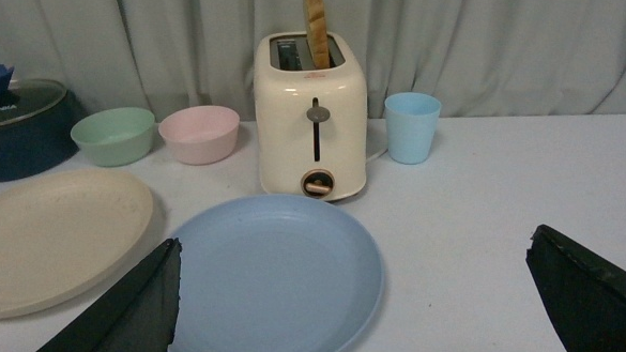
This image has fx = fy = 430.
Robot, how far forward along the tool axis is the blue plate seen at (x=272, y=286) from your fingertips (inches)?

8.5 in

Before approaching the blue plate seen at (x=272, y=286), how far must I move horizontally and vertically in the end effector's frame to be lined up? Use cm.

3.9 cm to the left, 25.8 cm down

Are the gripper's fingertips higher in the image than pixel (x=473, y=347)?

yes

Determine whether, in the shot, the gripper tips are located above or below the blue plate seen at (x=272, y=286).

above

